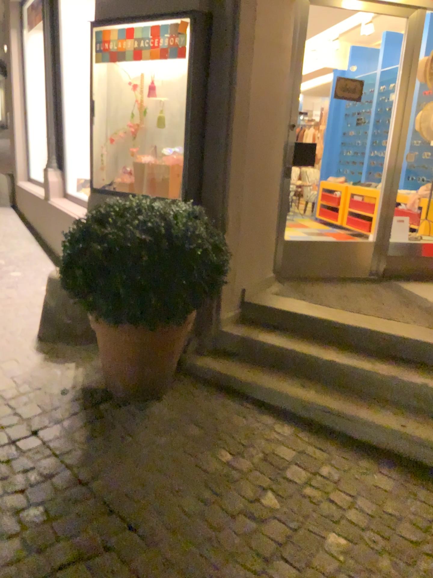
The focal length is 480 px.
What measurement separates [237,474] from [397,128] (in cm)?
302

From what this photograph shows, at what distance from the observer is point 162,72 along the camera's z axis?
275 centimetres

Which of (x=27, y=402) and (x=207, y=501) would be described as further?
(x=27, y=402)

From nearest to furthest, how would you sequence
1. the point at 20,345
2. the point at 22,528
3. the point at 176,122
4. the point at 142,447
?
the point at 22,528 → the point at 142,447 → the point at 176,122 → the point at 20,345

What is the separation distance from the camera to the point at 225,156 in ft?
8.79

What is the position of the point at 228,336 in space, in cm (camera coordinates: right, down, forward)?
(7, 33, 298)

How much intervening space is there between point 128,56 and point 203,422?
2030 millimetres

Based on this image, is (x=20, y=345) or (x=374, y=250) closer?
(x=20, y=345)

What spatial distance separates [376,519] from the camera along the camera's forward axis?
1.86 metres

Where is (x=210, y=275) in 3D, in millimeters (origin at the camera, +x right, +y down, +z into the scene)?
(-28, -34, 2299)

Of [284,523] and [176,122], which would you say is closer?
[284,523]

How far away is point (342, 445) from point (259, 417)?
42 centimetres

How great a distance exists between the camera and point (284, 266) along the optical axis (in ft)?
12.6

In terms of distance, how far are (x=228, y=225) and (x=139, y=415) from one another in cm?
117

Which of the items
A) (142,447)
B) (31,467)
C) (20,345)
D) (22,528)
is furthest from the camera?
(20,345)

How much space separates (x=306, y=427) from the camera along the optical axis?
243 centimetres

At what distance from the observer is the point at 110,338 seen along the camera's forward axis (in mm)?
2365

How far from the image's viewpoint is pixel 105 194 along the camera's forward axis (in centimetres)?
300

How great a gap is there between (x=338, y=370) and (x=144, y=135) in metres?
1.77

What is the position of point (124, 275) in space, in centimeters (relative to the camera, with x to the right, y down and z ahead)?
(-39, -3, 207)

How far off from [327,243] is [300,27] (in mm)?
1618

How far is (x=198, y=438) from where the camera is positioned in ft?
7.36

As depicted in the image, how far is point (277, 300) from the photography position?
3.21 m
